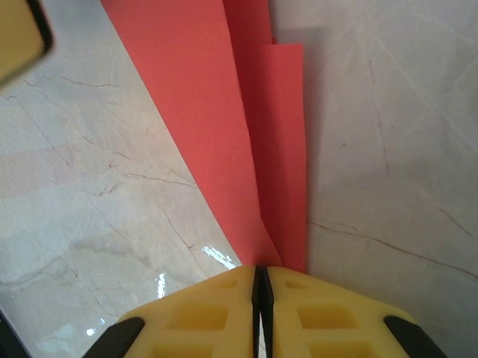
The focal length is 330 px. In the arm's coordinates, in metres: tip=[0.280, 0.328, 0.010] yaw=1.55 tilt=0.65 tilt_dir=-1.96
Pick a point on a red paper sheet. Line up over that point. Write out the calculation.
Red paper sheet: pixel (162, 1)
Where the gripper would land: (267, 279)
Offset right in the image ≈ -0.028 m
Offset up in the image ≈ 0.076 m
Image right, in the arm's axes = (cos(yaw), sin(yaw)) = (cos(1.55), sin(1.55)) = (0.021, 1.000)
Image up, in the arm's axes = (-sin(yaw), cos(yaw)) = (-1.000, 0.021)
Move = offset right × image right + offset up × image up = -0.028 × (0.021, 1.000) + 0.076 × (-1.000, 0.021) = (-0.077, -0.026) m
Target = tip + move = (0.280, 0.328) + (-0.077, -0.026) = (0.203, 0.302) m
Length of the move = √((-0.077)² + (-0.026)²) = 0.081 m
Lined up before the move (within 0.02 m)? 0.081 ≥ 0.02, so no
